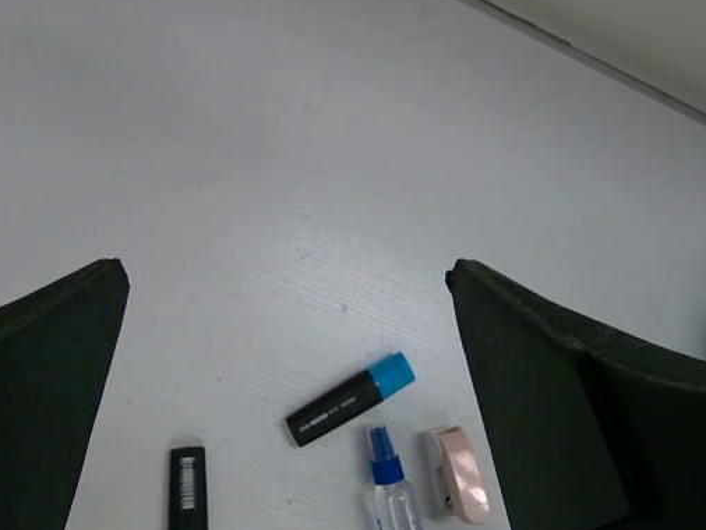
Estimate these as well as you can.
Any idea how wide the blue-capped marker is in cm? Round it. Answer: A gripper closing on the blue-capped marker needs an opening of about 3 centimeters.
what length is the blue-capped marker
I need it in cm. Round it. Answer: At full length, the blue-capped marker measures close to 10 centimeters.
